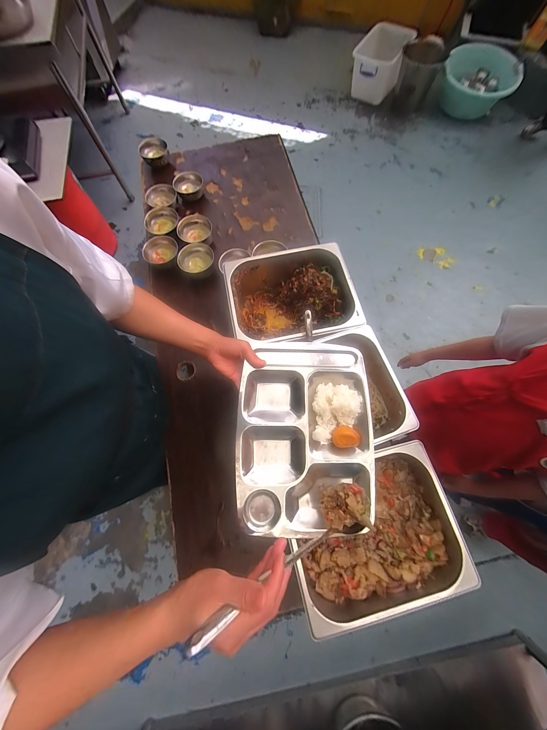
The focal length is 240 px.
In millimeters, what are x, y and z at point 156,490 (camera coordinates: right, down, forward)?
(-636, 682, 1276)

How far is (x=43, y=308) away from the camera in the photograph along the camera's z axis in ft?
0.65

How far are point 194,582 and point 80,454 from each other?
0.19m

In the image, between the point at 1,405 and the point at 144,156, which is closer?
the point at 1,405

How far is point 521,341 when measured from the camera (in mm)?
523

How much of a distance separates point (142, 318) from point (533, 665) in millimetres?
1880

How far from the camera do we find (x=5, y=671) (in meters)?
0.22

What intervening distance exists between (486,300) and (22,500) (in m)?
2.18

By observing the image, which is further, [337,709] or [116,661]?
[337,709]

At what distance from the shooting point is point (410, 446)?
19.88 inches

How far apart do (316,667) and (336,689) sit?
0.312 ft

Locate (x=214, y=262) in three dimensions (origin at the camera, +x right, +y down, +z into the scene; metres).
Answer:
(-0.197, -0.344, 0.788)

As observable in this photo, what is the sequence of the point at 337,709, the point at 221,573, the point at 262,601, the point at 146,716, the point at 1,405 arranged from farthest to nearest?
the point at 146,716
the point at 337,709
the point at 221,573
the point at 262,601
the point at 1,405

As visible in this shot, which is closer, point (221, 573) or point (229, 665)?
point (221, 573)

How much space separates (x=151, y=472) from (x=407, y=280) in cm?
181.9

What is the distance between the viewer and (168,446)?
2.068 ft

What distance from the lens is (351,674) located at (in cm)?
100.7

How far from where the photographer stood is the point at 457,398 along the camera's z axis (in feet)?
1.90

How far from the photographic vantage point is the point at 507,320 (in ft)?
1.82

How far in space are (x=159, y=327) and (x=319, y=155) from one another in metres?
2.37

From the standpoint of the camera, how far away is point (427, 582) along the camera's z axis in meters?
0.46

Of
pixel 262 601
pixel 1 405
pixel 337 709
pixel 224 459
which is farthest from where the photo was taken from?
pixel 337 709

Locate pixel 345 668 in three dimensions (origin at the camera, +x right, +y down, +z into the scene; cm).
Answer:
(31.5, 132.1, 102.5)
